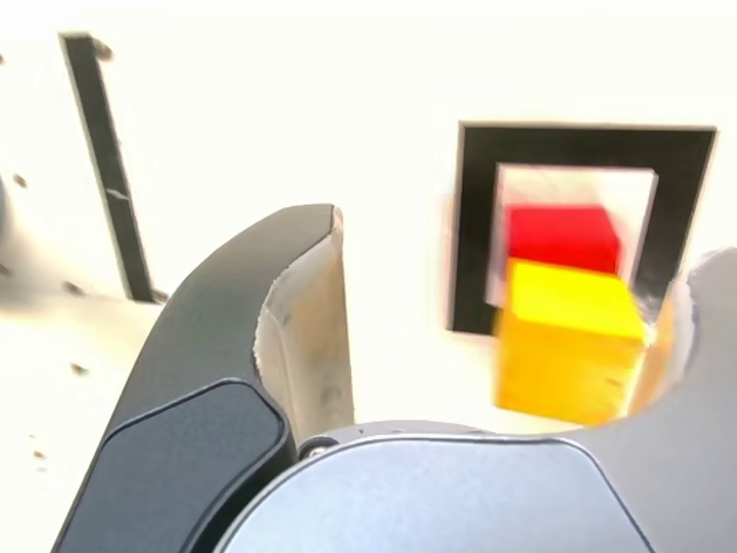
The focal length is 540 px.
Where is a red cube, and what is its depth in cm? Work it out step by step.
Location: (563, 235)
Opposite edges: (507, 236), (619, 240)
Span in pixels = √((619 - 507)² + (240 - 236)²) = 112 px
True span ≈ 4.1 cm
Distance = focal length × true span / span in pixels = 540 × 4.1 / 112 = 19.8 cm
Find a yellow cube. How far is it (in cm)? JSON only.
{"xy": [571, 328], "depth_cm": 17.4}
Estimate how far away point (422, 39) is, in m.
0.219
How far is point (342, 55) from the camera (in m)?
0.230
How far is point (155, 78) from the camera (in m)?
0.256
